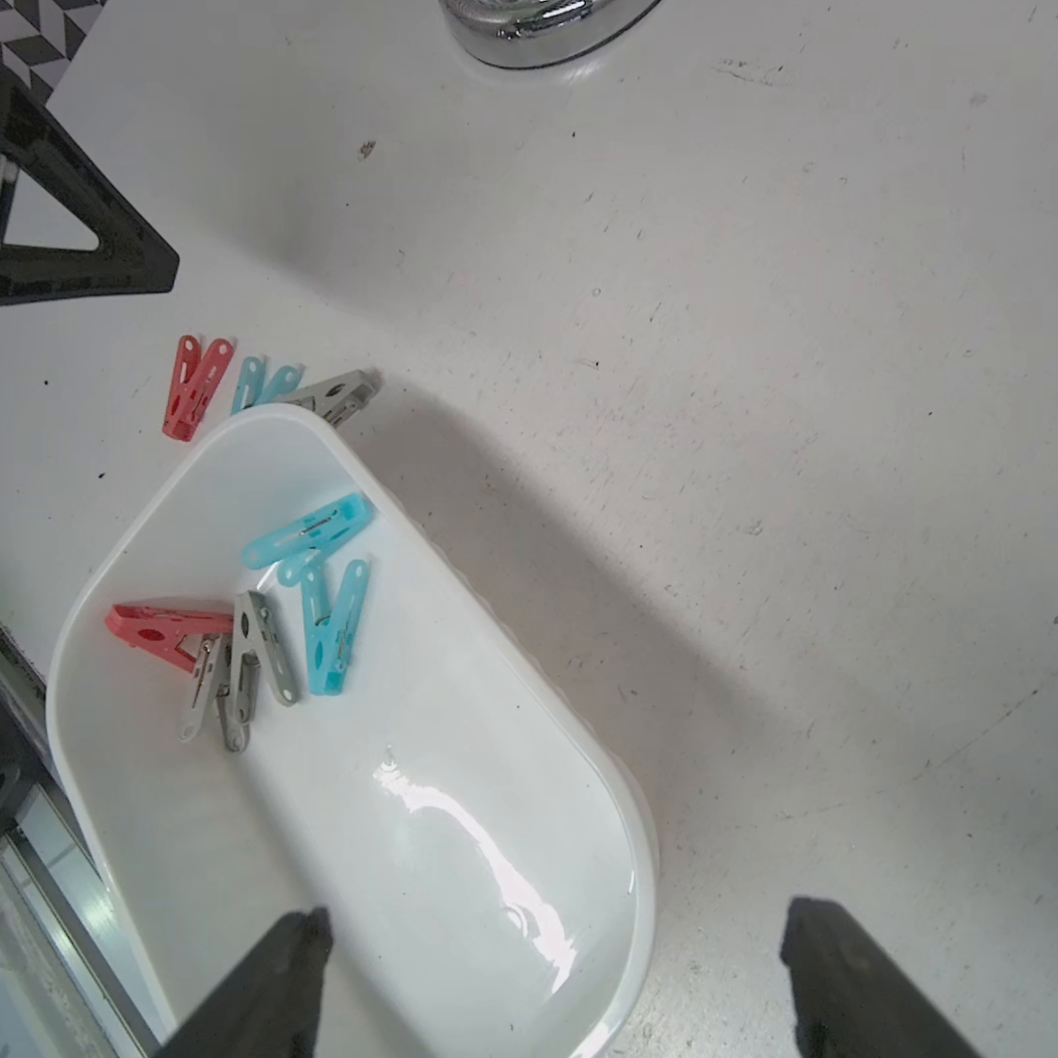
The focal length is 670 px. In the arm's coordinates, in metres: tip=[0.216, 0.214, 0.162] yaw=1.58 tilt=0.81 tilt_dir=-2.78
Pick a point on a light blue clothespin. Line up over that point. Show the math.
Light blue clothespin: pixel (327, 622)
Spot straight below the gripper: (639, 844)
Gap right in the picture ≈ -0.142 m
Gap up in the picture ≈ 0.073 m
Picture right, in the arm's axes = (cos(yaw), sin(yaw)) = (cos(1.58), sin(1.58)) = (-0.009, 1.000)
Picture up, in the arm's axes = (-sin(yaw), cos(yaw)) = (-1.000, -0.009)
Move = gap right × picture right + gap up × picture up = -0.142 × (-0.009, 1.000) + 0.073 × (-1.000, -0.009) = (-0.072, -0.143) m
Target = tip + move = (0.216, 0.214) + (-0.072, -0.143) = (0.144, 0.071) m
Distance to move = √((-0.072)² + (-0.143)²) = 0.160 m
Already lined up (within 0.02 m)? 0.160 ≥ 0.02, so no
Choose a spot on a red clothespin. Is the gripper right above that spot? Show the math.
Red clothespin: pixel (199, 371)
Spot straight below the gripper: (639, 844)
Gap right in the picture ≈ -0.230 m
Gap up in the picture ≈ 0.204 m
Picture right, in the arm's axes = (cos(yaw), sin(yaw)) = (cos(1.58), sin(1.58)) = (-0.009, 1.000)
Picture up, in the arm's axes = (-sin(yaw), cos(yaw)) = (-1.000, -0.009)
Move = gap right × picture right + gap up × picture up = -0.230 × (-0.009, 1.000) + 0.204 × (-1.000, -0.009) = (-0.202, -0.232) m
Target = tip + move = (0.216, 0.214) + (-0.202, -0.232) = (0.014, -0.018) m
Distance to move = √((-0.202)² + (-0.232)²) = 0.308 m
Lined up (within 0.02 m)? 0.308 ≥ 0.02, so no
